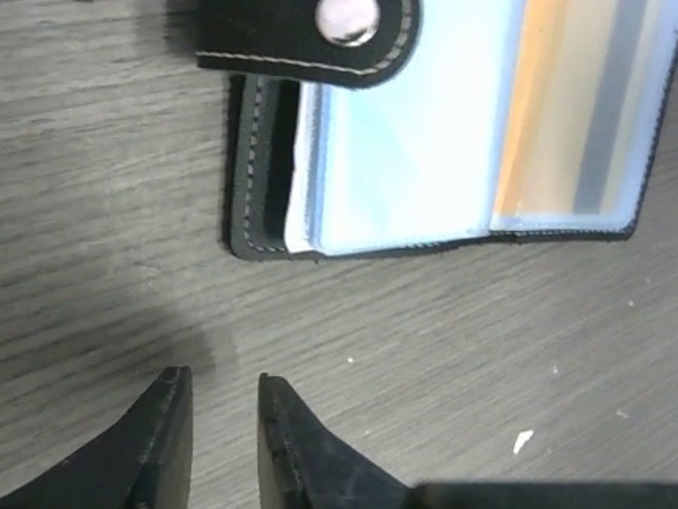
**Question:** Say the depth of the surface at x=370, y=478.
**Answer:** About 8.8 cm.

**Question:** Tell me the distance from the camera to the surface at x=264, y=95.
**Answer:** About 14.0 cm.

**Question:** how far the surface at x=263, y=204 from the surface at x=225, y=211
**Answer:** About 0.9 cm.

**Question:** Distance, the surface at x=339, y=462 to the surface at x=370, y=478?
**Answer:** About 0.6 cm.

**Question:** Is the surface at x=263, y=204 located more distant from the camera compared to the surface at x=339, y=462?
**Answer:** Yes.

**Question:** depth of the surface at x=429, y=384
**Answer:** About 20.9 cm.

